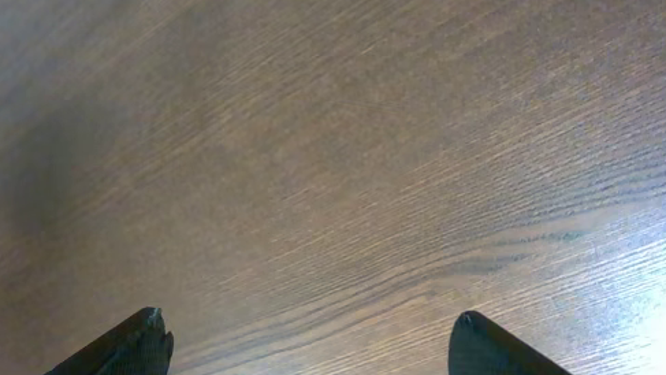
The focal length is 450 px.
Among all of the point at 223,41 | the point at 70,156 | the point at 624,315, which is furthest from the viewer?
the point at 70,156

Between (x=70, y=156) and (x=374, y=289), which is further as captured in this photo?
(x=70, y=156)

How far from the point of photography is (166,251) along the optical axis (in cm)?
36.2

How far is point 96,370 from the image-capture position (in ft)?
0.212

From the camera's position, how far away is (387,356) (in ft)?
1.060

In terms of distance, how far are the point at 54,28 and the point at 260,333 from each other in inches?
12.51

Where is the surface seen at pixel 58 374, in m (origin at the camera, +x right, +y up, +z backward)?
(-0.040, -0.027, -0.063)

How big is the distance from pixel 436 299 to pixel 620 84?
0.175 metres

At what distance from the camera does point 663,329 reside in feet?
0.913

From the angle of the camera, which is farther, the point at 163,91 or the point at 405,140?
the point at 163,91

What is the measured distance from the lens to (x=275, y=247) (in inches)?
13.25

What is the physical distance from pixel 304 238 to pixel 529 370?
267 millimetres

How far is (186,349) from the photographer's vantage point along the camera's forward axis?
36.6cm

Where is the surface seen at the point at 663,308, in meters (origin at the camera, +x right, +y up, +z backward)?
(0.197, -0.072, -0.277)

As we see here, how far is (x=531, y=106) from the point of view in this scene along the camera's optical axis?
28.3 cm

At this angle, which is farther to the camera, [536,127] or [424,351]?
[424,351]

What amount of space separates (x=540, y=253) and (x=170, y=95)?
29.3cm

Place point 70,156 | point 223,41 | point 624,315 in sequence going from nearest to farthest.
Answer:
point 624,315, point 223,41, point 70,156

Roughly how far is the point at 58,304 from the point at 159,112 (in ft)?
0.685

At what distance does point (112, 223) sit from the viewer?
1.227 ft

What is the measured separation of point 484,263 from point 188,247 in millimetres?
225

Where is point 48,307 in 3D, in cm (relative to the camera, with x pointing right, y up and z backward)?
(-26.6, -11.2, -40.2)

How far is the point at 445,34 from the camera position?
29.1 cm
